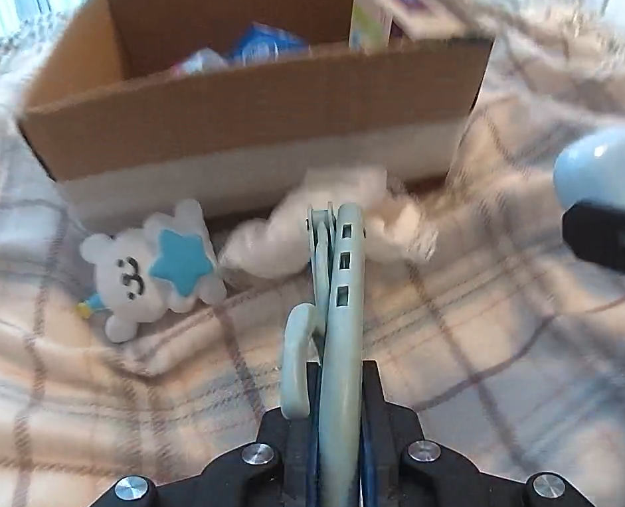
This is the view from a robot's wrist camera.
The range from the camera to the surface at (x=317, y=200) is 7.5 in.
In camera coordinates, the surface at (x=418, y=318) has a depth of 7.7 in.
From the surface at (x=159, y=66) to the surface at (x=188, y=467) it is 12.2 in.
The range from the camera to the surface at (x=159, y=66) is 12.2 in.
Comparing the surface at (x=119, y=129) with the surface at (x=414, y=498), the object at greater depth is the surface at (x=119, y=129).
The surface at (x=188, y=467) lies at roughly 5.7 in from the camera.
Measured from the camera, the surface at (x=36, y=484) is 4.3 in away.
